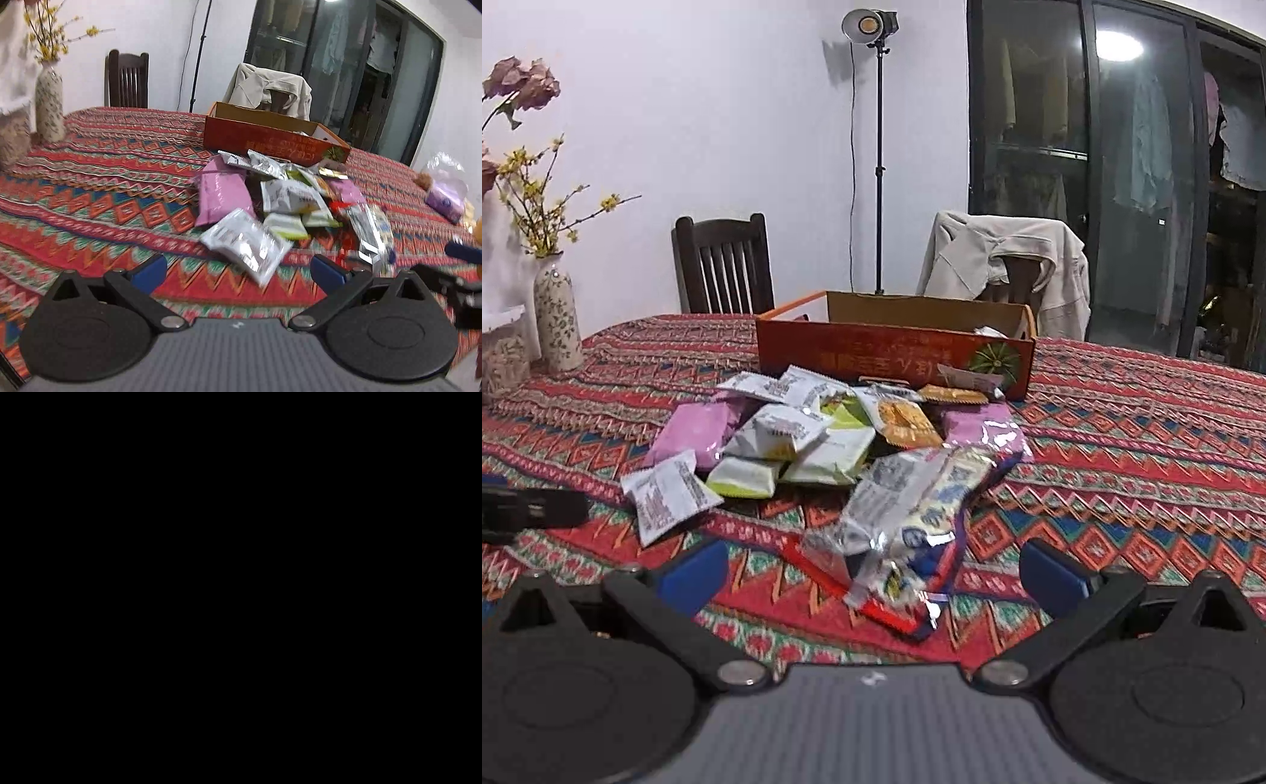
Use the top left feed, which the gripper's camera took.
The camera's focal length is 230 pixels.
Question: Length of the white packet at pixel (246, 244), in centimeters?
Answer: 7.6 centimeters

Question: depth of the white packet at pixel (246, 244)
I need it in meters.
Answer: 0.208 meters

